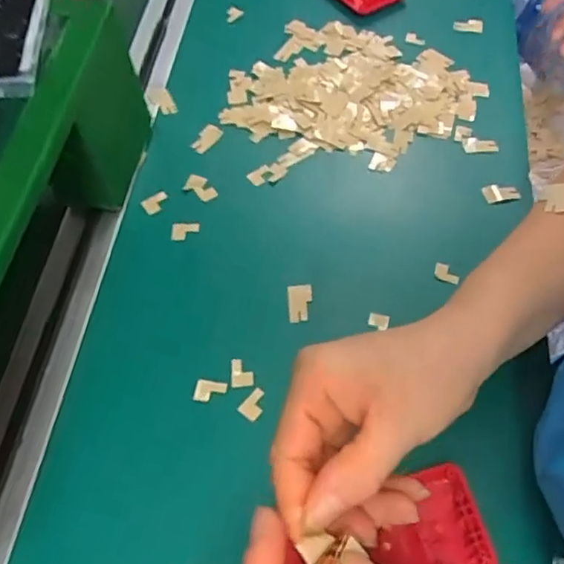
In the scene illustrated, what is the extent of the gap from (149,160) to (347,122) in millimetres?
157

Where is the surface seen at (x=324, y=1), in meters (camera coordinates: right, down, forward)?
(0.042, -0.265, 0.551)

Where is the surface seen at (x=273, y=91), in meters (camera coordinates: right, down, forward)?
(-0.005, -0.159, 0.491)

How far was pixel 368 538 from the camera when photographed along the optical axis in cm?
22.1

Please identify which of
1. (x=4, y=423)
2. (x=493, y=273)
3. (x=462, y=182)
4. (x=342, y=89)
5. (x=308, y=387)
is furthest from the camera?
(x=342, y=89)

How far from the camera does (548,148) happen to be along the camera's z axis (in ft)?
2.397

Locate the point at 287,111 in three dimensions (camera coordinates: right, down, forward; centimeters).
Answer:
(0.6, -13.9, 47.8)

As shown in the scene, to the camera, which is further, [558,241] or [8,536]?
[8,536]

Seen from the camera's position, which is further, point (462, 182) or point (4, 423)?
point (462, 182)

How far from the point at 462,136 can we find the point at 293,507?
0.347 meters

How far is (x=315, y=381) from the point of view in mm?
232

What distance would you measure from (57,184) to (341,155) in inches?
8.11

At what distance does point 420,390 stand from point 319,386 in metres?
0.042

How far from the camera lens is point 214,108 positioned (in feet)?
1.617

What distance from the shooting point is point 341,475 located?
0.715 ft

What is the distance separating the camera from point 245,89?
1.631 feet

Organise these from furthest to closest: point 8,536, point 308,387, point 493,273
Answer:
1. point 8,536
2. point 493,273
3. point 308,387

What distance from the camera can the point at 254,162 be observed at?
460 mm

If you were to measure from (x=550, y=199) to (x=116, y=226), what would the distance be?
0.297 meters

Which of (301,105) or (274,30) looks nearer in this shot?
(301,105)

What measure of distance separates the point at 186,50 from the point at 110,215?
0.598ft

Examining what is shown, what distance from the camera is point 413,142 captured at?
0.460 m

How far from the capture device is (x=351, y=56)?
51.3 centimetres
